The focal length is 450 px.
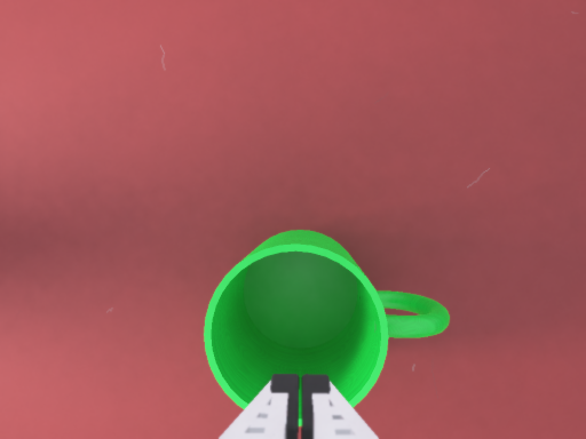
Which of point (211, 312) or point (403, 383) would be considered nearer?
point (211, 312)

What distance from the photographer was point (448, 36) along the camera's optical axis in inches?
10.83

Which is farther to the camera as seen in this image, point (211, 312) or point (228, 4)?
point (228, 4)

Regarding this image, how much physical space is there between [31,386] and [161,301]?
10.4 centimetres

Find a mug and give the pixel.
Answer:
(307, 319)

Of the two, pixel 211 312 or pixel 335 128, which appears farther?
pixel 335 128

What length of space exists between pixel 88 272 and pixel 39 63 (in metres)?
0.137

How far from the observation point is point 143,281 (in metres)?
0.288

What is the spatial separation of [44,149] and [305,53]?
6.96 inches

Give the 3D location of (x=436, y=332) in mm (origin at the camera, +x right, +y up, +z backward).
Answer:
(65, -51, -203)

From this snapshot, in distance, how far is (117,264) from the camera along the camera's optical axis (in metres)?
0.288

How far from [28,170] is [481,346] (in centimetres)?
30.9

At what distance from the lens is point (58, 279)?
0.952ft

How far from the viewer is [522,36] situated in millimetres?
273

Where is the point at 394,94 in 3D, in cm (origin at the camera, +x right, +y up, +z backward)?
(6.3, 7.7, -27.8)

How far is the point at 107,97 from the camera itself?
0.285 m

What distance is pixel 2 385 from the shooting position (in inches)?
11.59

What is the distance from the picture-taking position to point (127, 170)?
0.938ft
